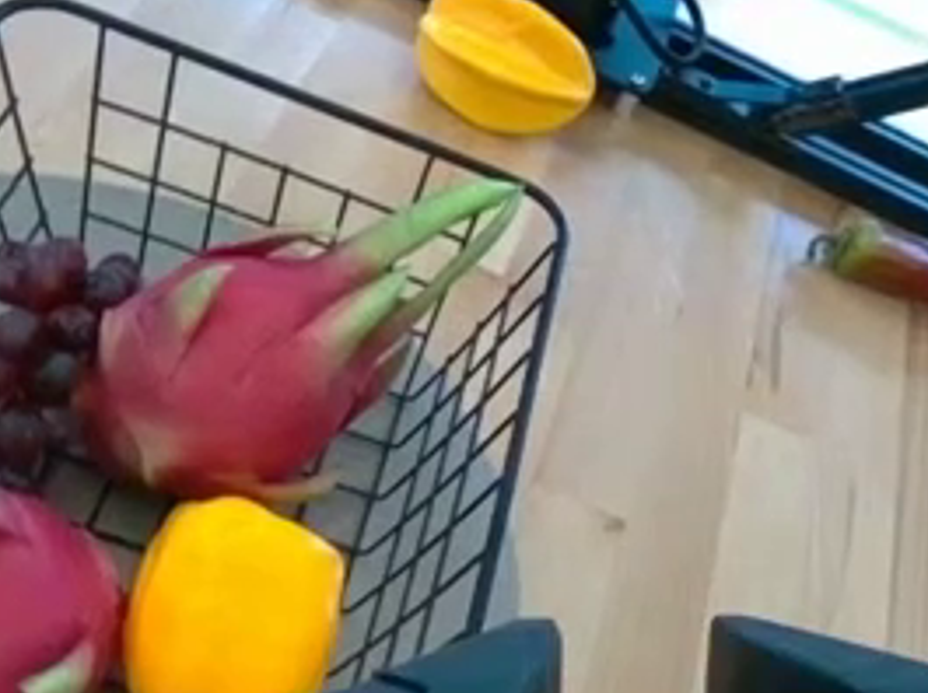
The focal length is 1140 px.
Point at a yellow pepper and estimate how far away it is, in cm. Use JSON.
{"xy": [232, 603], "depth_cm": 36.3}
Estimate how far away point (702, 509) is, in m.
0.565
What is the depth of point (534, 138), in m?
0.687
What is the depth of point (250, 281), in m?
0.419
